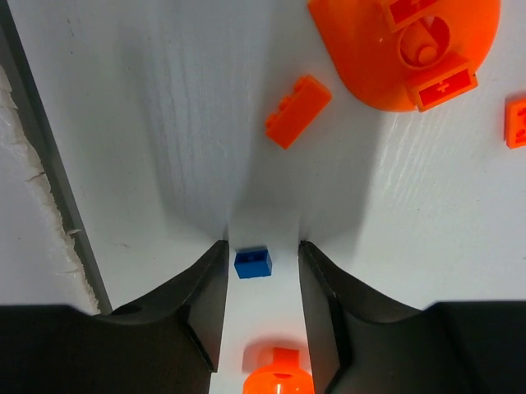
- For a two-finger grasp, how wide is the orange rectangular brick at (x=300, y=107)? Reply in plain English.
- The breadth of the orange rectangular brick at (x=300, y=107) is about 12 mm.
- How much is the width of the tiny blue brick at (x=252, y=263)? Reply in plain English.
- A gripper closing on the tiny blue brick at (x=252, y=263) needs an opening of about 18 mm.
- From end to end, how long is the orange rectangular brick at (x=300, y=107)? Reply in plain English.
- The actual length of the orange rectangular brick at (x=300, y=107) is close to 24 mm.
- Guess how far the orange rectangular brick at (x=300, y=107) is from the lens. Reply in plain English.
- The range from the camera to the orange rectangular brick at (x=300, y=107) is 107 mm.
